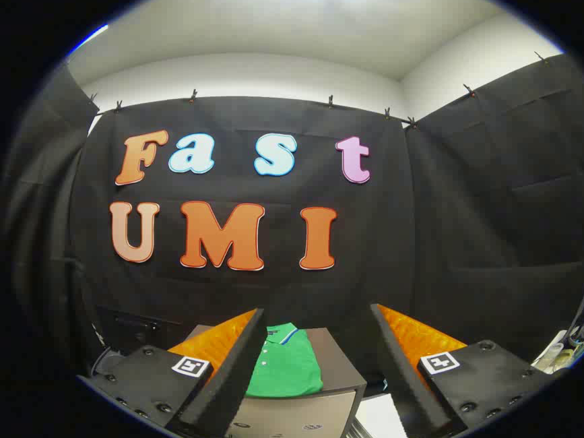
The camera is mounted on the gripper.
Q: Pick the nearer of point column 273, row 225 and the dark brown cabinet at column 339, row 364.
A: the dark brown cabinet at column 339, row 364
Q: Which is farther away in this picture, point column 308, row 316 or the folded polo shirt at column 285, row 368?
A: point column 308, row 316
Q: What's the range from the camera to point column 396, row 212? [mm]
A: 1128 mm
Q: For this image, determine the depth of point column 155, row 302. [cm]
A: 83.6 cm
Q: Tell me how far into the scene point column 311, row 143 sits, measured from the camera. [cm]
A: 110.6 cm
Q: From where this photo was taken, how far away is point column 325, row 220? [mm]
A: 1033 mm
